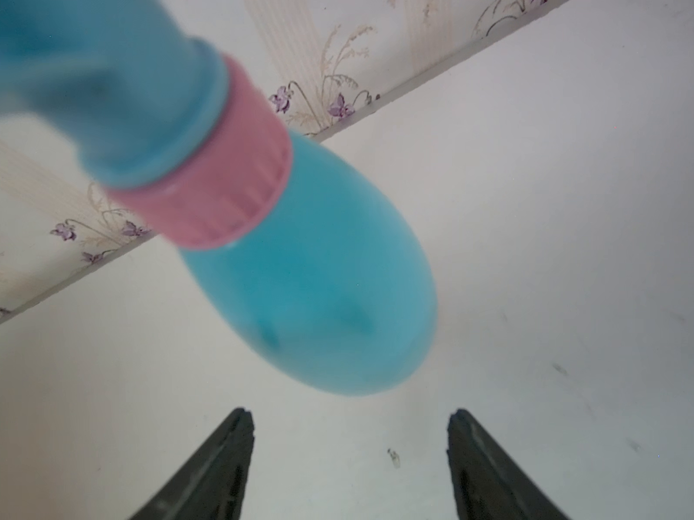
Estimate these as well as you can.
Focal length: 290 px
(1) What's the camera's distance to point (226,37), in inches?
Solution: Somewhere near 8.4 inches.
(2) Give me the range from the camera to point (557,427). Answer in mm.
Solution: The depth is 139 millimeters.
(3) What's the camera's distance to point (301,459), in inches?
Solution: About 6.5 inches.
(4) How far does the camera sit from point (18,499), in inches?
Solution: 8.1 inches, roughly.
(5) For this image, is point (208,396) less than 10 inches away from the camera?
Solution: yes
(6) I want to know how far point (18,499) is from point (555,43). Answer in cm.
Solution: About 49.9 centimeters apart.
